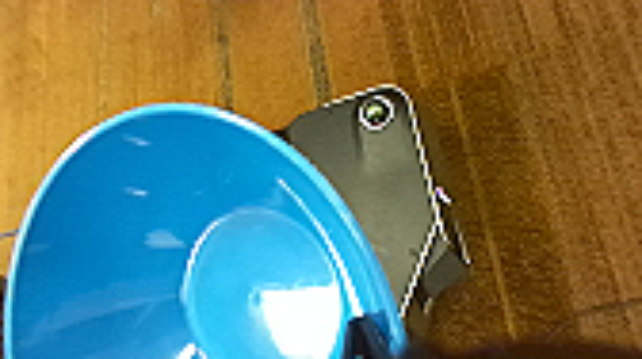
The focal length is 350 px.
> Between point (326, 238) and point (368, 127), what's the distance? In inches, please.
18.1 in
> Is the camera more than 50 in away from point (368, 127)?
no
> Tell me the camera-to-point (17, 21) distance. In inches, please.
73.1 in
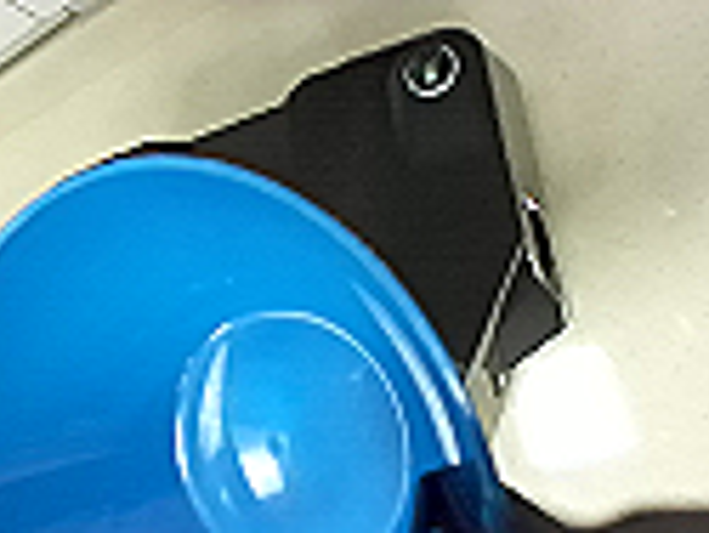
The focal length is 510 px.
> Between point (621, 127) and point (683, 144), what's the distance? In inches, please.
3.2 in
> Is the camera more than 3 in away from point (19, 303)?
yes
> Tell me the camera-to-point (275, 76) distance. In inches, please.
37.0 in
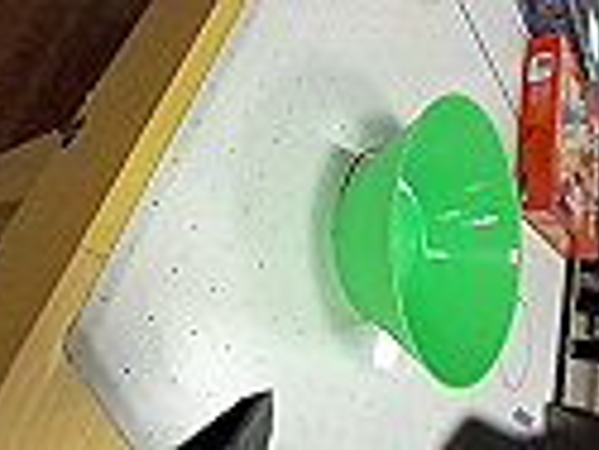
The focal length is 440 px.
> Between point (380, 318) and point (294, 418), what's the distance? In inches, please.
3.4 in
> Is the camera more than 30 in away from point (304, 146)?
no
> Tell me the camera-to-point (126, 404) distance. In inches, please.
8.2 in
